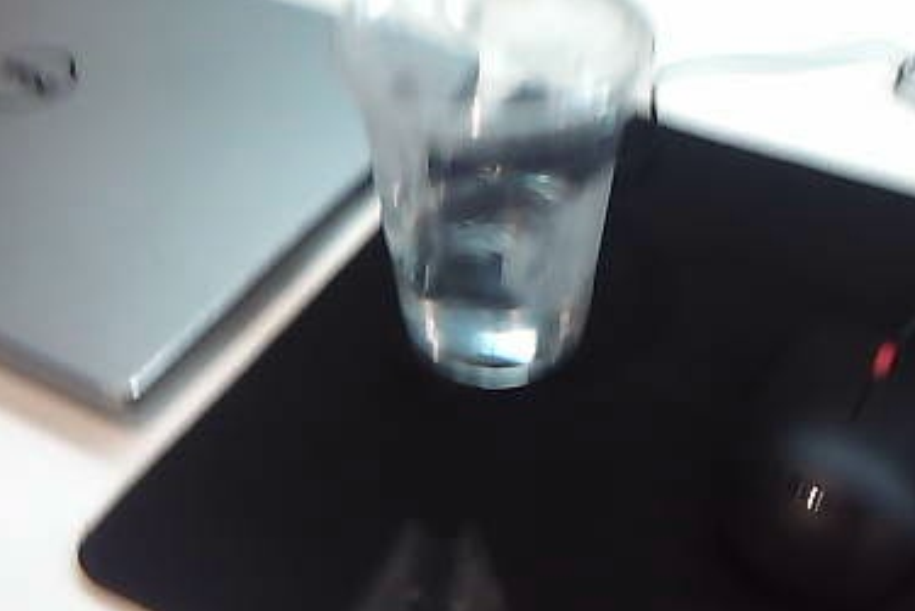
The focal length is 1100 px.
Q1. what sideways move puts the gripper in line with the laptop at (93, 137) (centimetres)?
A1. Left by 18.0 centimetres.

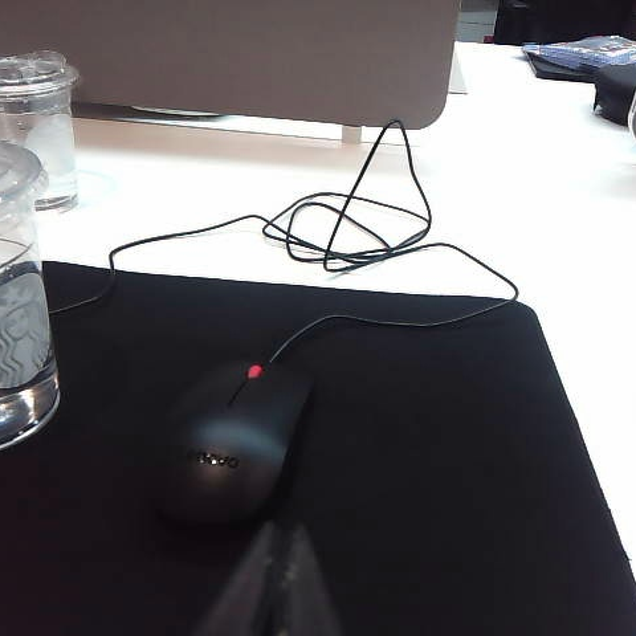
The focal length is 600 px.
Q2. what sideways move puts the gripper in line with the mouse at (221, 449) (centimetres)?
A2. Left by 4.4 centimetres.

